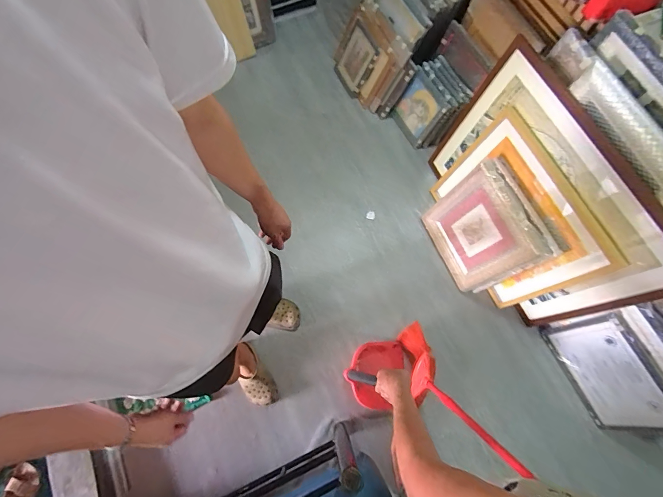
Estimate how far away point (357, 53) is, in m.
1.596
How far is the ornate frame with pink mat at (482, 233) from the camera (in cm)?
126.9
